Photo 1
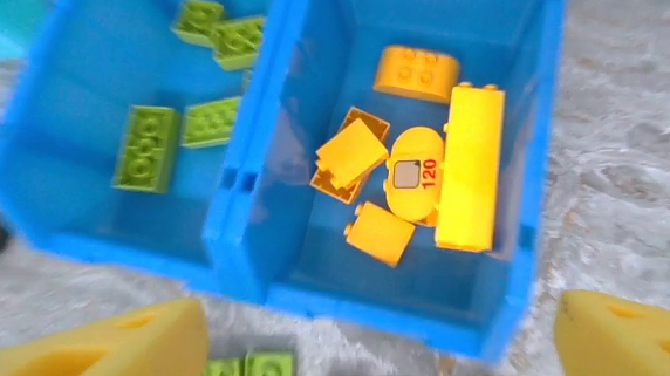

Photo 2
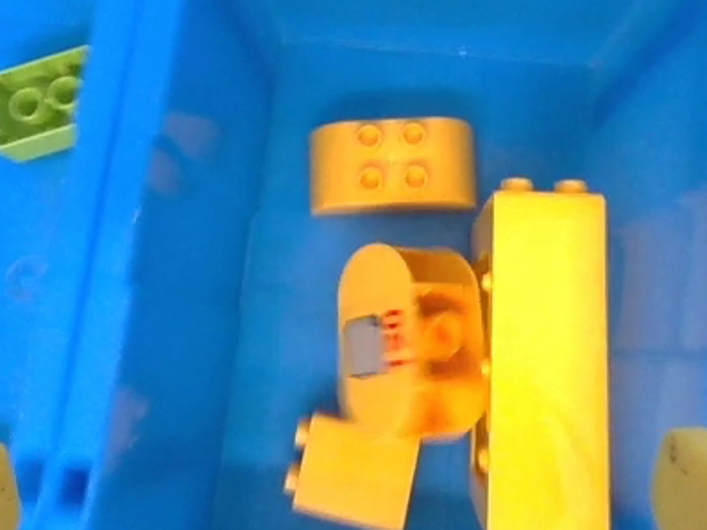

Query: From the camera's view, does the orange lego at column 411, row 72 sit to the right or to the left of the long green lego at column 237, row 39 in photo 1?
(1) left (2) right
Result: 2
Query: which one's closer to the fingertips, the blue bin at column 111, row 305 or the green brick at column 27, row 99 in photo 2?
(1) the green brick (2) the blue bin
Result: 2
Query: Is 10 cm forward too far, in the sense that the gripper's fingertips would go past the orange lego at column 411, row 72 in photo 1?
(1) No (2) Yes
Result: 1
